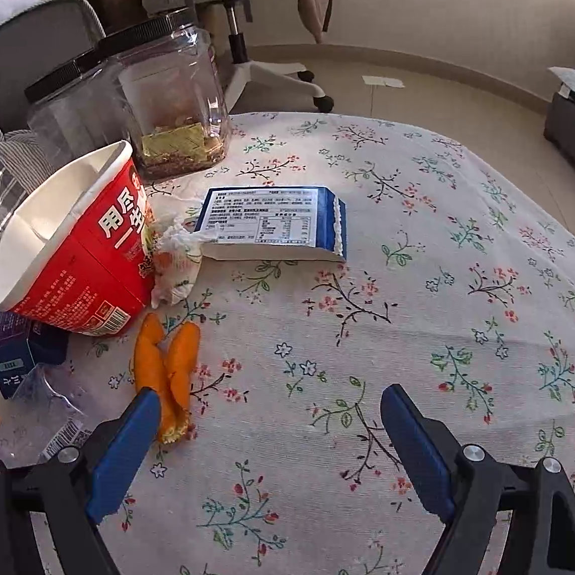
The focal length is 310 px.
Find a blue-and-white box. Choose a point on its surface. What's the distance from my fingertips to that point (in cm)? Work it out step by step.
Where the fingertips would meet: pixel (270, 390), depth ~ 13.1 cm
Blue-and-white box: pixel (256, 222), depth ~ 19.9 cm
Ahead = object depth - fingertip depth = 19.9 - 13.1 = 6.8 cm
Right of the fingertips ~ -1.0 cm
Down from the fingertips ~ -9.2 cm
Straight-line distance = sqrt(ahead**2 + right**2 + down**2) = sqrt(6.8**2 + (-1.0)**2 + (-9.2)**2) = 11.5 cm
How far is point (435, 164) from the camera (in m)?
0.244
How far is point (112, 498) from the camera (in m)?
0.064
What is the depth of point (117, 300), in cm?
17.4
